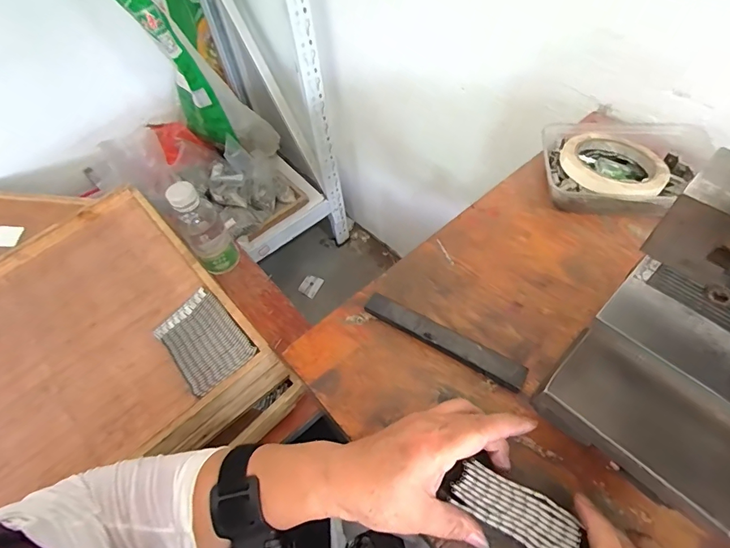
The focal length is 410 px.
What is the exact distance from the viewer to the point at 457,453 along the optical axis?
0.26 metres

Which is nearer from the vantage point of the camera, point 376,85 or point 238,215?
point 376,85

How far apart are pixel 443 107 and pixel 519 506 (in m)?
0.70

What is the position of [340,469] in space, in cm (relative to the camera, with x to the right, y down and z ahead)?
(-1.6, 12.7, 26.8)

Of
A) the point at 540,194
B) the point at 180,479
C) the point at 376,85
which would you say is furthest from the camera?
the point at 376,85

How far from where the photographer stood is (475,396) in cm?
34.3

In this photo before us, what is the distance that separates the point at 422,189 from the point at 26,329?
2.640ft

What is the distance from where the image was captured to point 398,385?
354mm

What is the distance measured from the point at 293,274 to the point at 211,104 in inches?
21.14

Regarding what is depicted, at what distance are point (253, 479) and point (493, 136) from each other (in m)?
0.65

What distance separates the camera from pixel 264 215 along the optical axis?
114.9 centimetres

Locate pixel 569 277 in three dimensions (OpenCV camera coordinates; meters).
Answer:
(0.197, 0.004, 0.397)

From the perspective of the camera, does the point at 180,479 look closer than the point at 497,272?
Yes

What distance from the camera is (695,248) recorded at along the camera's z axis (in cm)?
21.9

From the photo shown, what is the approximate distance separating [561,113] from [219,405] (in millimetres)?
611

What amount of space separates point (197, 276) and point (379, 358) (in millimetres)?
303

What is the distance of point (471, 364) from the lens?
14.06 inches

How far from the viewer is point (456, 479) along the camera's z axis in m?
0.29

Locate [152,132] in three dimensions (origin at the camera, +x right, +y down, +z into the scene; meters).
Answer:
(-0.567, -0.379, 1.100)

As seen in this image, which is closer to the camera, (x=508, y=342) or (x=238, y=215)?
(x=508, y=342)

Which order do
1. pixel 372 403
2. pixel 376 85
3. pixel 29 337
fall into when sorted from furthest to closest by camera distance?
pixel 376 85 > pixel 29 337 > pixel 372 403

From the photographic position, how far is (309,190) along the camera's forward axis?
1.19 meters

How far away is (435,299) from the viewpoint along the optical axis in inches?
15.81
